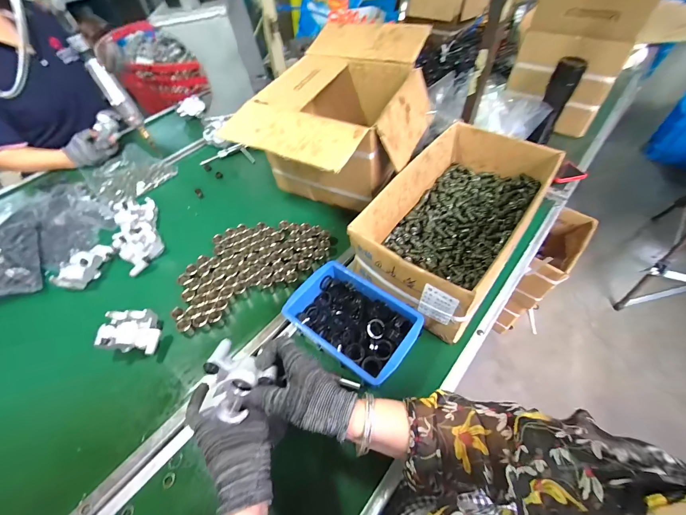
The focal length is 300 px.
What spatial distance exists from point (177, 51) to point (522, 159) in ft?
4.952

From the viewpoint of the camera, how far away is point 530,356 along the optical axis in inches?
50.60

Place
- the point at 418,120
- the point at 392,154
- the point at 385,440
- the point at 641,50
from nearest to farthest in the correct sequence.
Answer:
the point at 385,440, the point at 392,154, the point at 418,120, the point at 641,50

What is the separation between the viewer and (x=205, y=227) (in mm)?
725

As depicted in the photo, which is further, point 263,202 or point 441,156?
point 263,202

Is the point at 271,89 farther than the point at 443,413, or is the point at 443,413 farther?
the point at 271,89

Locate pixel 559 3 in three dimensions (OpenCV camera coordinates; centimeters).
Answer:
(50.4, -59.1, 70.8)

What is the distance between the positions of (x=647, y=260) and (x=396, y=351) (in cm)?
178.0

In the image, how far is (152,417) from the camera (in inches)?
18.51

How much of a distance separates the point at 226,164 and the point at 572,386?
153.9 centimetres

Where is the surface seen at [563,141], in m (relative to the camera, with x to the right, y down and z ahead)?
(0.666, -0.350, 0.922)

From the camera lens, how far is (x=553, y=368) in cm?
127.0

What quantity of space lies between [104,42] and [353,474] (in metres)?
1.786

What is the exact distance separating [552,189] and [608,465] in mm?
653

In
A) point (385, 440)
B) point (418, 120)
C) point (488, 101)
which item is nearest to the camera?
point (385, 440)

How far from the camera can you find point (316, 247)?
627mm

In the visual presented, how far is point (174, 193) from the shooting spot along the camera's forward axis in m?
0.772

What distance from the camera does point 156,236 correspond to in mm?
650

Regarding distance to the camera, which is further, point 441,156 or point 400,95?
point 441,156

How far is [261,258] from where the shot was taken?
0.625 meters

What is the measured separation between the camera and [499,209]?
0.600 m

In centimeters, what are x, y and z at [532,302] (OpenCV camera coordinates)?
(66.5, 15.9, 107.1)

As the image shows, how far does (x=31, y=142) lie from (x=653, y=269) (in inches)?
81.47
